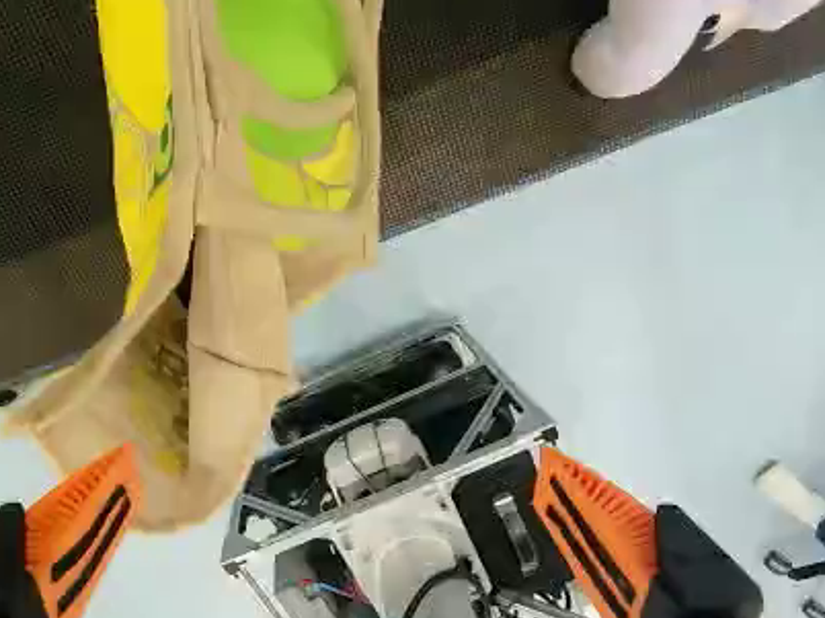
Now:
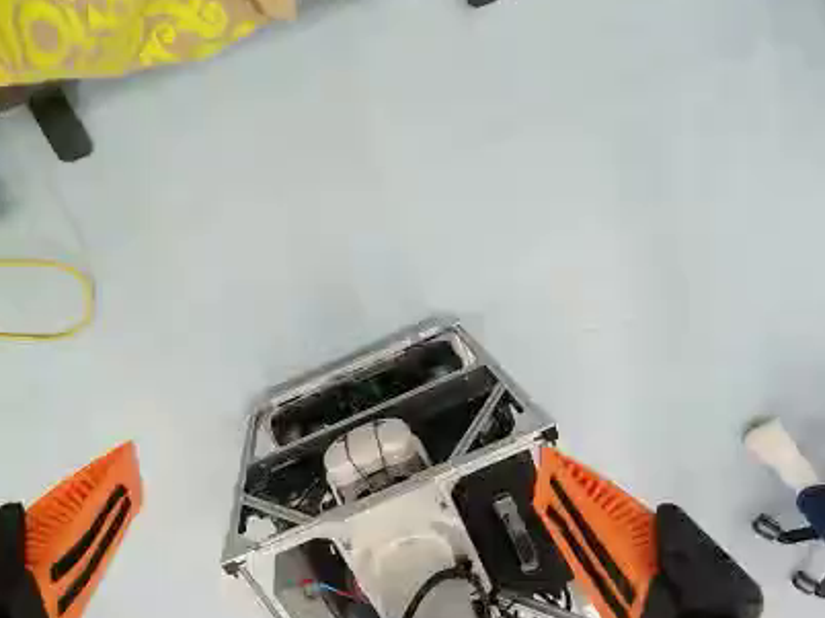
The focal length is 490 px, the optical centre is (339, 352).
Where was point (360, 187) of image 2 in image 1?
[392, 277]
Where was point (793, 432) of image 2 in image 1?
[801, 475]
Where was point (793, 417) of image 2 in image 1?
[801, 462]
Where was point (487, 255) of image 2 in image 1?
[510, 331]
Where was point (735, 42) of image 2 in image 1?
[742, 133]
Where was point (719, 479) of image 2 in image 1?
[732, 521]
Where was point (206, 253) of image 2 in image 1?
hidden
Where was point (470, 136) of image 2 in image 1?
[494, 228]
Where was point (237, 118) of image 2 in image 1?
hidden
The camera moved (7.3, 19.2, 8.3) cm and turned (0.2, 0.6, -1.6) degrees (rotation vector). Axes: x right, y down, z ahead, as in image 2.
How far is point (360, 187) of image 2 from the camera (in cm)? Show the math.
Match in image 1: (392, 277)
Lens distortion: small
Without the rotation = (392, 277) rotated by (-0.2, -0.6, 1.6) degrees = (389, 280)
Parallax in y = 280 − 187 = 93 px
Pixels from centre = 280 − 352 = -72 px
Depth = (focal length × move down − pixels from centre × move ahead) / parallax = (490 × 19.2 − (-72) × 8.3) / 93 = (9408 − (-597.6)) / 93 = 10005.6 / 93 = 107.6 cm
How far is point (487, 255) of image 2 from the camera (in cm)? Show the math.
Match in image 1: (510, 331)
Lens distortion: small
Without the rotation = (510, 331) rotated by (-0.2, -0.6, 1.6) degrees = (505, 337)
Parallax in y = 337 − 255 = 82 px
Pixels from centre = 337 − 352 = -15 px
Depth = (focal length × move down − pixels from centre × move ahead) / parallax = (490 × 19.2 − (-15) × 8.3) / 82 = (9408 − (-124.5)) / 82 = 9532.5 / 82 = 116.2 cm
